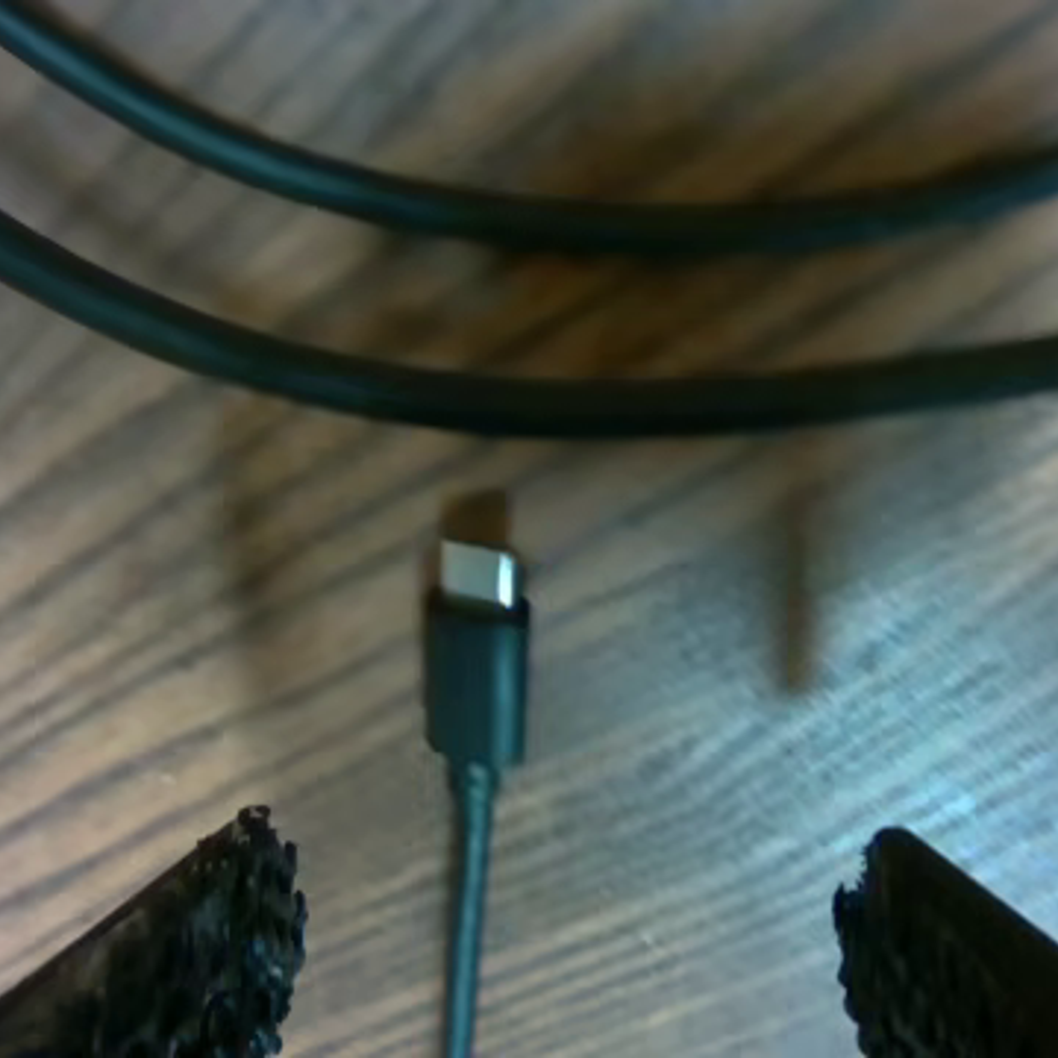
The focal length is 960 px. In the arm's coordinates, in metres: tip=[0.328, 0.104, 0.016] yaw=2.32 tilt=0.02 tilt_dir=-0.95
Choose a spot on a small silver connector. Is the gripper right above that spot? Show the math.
Small silver connector: pixel (477, 571)
Spot straight below the gripper: (594, 731)
Gap right in the picture: about -0.013 m
Gap up in the picture: about 0.023 m
Picture right, in the arm's axes = (cos(yaw), sin(yaw)) = (cos(2.32), sin(2.32)) = (-0.681, 0.732)
Picture up, in the arm's axes = (-sin(yaw), cos(yaw)) = (-0.732, -0.681)
Move = gap right * picture right + gap up * picture up = -0.013 * (-0.681, 0.732) + 0.023 * (-0.732, -0.681) = (-0.008, -0.025) m
Goal = tip + move = (0.328, 0.104) + (-0.008, -0.025) = (0.320, 0.079) m
Length of the move = sqrt((-0.008)^2 + (-0.025)^2) = 0.026 m
Lined up (within 0.02 m)? 0.026 >= 0.02, so no
